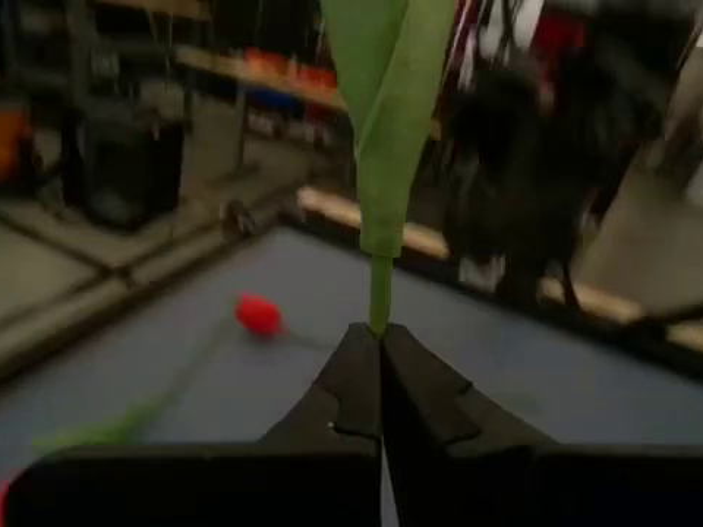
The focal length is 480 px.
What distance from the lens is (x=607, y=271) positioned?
3.379 meters

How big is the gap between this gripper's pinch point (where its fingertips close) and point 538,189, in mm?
212

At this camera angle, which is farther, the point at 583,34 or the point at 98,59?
the point at 98,59

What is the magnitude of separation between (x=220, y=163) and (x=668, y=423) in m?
3.586

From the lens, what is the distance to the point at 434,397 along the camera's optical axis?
0.232ft

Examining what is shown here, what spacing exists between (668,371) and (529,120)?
1.637 feet

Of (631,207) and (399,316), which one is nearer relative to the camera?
(399,316)

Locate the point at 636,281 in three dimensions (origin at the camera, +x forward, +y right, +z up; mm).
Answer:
(3328, 1983, -128)

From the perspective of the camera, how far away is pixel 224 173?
11.548 feet

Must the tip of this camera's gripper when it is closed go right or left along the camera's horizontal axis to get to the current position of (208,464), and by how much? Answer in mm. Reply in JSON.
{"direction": "left", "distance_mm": 18}

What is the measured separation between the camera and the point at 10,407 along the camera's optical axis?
338 millimetres

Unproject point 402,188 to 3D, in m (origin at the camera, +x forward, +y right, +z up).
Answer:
(0.099, 0.010, 0.016)

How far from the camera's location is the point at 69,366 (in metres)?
0.387

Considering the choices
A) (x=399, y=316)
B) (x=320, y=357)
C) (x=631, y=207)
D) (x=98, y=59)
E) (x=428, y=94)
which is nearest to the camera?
(x=428, y=94)

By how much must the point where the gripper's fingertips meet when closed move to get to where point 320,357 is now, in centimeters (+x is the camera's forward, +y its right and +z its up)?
(36.8, -4.0, -7.5)

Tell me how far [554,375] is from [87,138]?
2.370 m

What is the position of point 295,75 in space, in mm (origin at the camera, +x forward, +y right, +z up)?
(2897, -347, 1152)

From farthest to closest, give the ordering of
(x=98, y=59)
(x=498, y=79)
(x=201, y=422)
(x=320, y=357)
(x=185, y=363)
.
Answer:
(x=98, y=59)
(x=320, y=357)
(x=185, y=363)
(x=201, y=422)
(x=498, y=79)

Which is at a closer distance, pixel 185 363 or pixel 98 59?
pixel 185 363

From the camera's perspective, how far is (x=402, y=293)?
63.8 centimetres

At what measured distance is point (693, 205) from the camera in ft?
17.476

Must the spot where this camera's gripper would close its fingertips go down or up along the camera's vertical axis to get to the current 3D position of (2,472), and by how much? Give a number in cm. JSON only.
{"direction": "down", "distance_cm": 11.5}

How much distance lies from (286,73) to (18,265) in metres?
1.812

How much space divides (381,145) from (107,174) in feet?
8.440

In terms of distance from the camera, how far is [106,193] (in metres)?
2.385

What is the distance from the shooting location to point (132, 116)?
7.626 feet

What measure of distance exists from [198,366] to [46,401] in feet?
0.391
